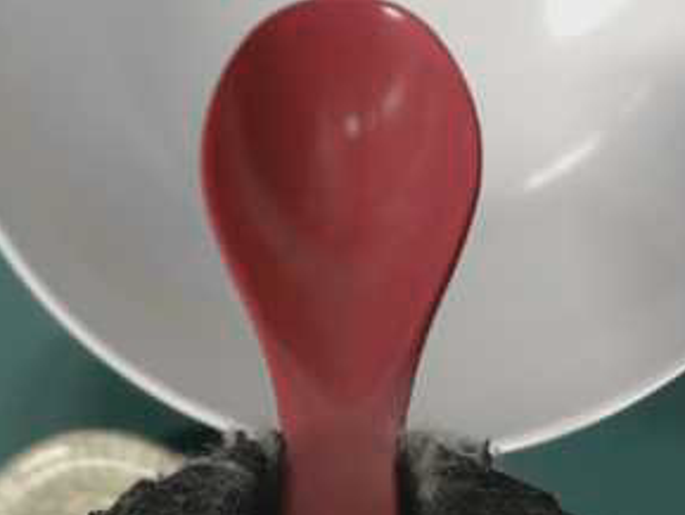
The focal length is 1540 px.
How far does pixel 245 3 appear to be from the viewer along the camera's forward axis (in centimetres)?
27.7

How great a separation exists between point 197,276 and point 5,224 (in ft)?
0.109

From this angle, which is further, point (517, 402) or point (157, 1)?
point (157, 1)

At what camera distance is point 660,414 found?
0.950ft

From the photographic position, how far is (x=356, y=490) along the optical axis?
0.524ft

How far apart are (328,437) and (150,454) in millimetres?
127

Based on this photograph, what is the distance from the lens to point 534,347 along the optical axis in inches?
9.70

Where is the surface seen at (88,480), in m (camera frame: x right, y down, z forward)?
(-0.049, 0.043, 0.294)

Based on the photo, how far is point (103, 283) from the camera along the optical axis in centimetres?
24.7

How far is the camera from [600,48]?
0.268 m

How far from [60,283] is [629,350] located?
0.089 m

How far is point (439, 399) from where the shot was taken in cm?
24.2

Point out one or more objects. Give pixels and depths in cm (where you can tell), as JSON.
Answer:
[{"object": "white bowl", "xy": [67, 236], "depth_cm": 24.8}, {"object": "red spoon", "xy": [342, 164]}]

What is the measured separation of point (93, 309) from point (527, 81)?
86 mm

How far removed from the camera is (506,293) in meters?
0.258

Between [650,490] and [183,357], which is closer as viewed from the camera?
[183,357]

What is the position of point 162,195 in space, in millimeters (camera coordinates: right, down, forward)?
(-30, -10, 262)
